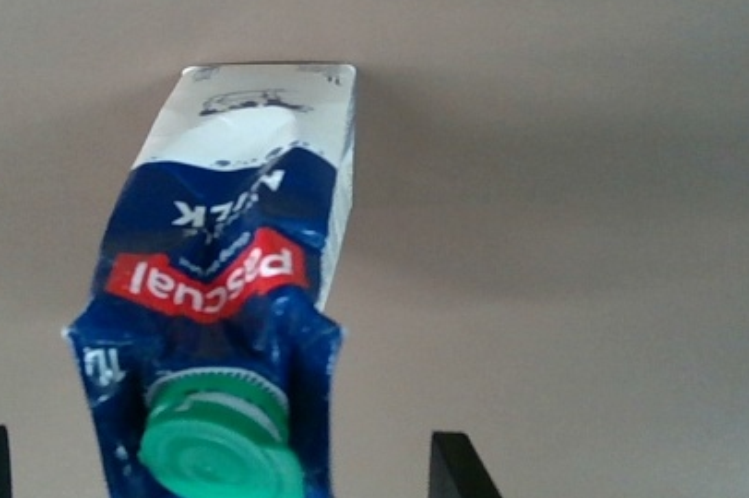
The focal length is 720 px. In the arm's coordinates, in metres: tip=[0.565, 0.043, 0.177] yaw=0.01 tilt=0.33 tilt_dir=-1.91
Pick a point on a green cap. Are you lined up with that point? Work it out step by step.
Green cap: pixel (214, 449)
Going straight down, the gripper lands at: (226, 449)
Gap right in the image ≈ 0.001 m
Gap up in the image ≈ 0.017 m
Image right, in the arm's axes = (cos(yaw), sin(yaw)) = (cos(0.01), sin(0.01)) = (1.000, 0.010)
Image up, in the arm's axes = (-sin(yaw), cos(yaw)) = (-0.010, 1.000)
Move = gap right × image right + gap up × image up = 0.001 × (1.000, 0.010) + 0.017 × (-0.010, 1.000) = (0.001, 0.017) m
Goal = tip + move = (0.565, 0.043) + (0.001, 0.017) = (0.566, 0.060) m
Length of the move = √(0.001² + 0.017²) = 0.017 m
Lined up (within 0.02 m)? 0.017 < 0.02, so yes
